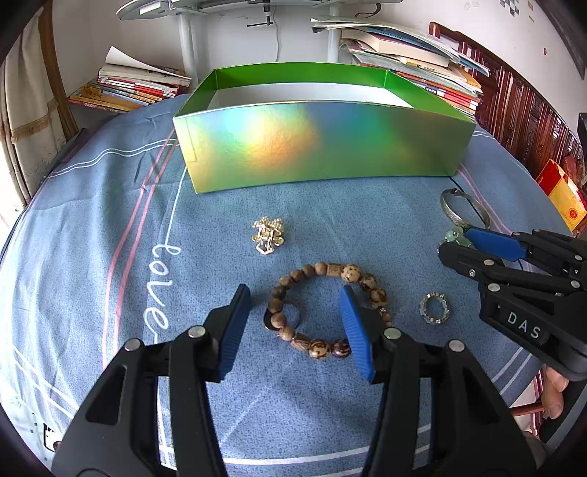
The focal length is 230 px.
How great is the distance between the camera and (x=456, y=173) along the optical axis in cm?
21.0

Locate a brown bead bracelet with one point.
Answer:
[323, 308]

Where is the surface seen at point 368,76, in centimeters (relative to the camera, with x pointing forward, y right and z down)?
(28.0, 12.0, -24.9)

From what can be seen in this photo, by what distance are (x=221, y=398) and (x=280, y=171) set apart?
0.533ft

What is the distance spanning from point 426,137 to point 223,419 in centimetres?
25.0

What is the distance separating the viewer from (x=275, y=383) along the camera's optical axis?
0.096 metres

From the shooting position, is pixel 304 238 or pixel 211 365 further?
pixel 304 238

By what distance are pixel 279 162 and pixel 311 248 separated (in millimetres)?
72

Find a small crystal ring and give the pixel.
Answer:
[435,308]

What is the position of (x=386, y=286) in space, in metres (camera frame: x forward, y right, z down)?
(0.131, 0.059, 0.034)

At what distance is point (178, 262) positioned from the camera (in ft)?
0.460

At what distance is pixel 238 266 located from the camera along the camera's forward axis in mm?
140

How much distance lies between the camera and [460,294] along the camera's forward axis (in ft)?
0.402

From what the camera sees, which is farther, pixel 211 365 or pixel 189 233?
pixel 189 233

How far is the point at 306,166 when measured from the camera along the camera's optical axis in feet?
0.577

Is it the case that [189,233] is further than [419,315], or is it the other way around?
[189,233]

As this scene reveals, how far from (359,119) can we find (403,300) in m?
0.129

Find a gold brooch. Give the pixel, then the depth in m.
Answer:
[268,235], 0.141 m

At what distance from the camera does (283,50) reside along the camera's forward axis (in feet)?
1.452

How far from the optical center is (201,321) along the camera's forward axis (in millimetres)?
116

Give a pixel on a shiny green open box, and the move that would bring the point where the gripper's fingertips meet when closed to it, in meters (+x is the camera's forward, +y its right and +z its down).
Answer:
[323, 147], offset (0.032, 0.023, -0.100)
